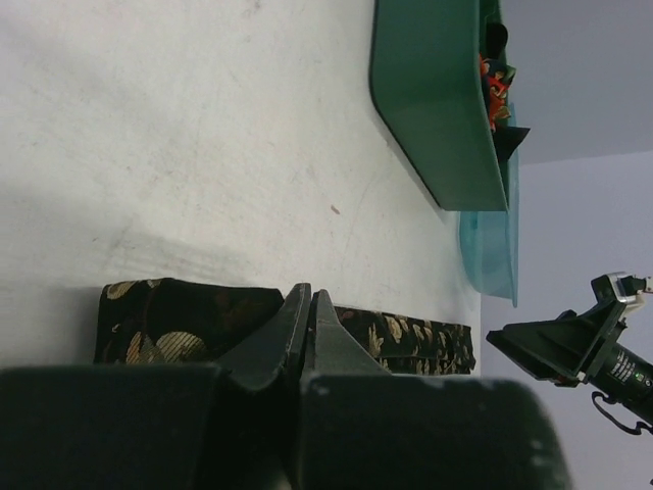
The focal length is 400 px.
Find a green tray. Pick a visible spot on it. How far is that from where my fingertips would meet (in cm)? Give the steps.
Where the fingertips would meet: pixel (310, 295), depth ≈ 14.9 cm
Green tray: pixel (424, 70), depth ≈ 29.5 cm
Forward = object depth − fingertip depth = 29.5 − 14.9 = 14.6 cm
Right of the fingertips ≈ 7.9 cm
Down from the fingertips ≈ -14.9 cm
Straight-line distance = √(forward² + right² + down²) = √(14.6² + 7.9² + (-14.9)²) = 22.3 cm
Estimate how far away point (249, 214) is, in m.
0.186
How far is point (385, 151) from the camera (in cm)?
35.5
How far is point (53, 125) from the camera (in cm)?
11.1
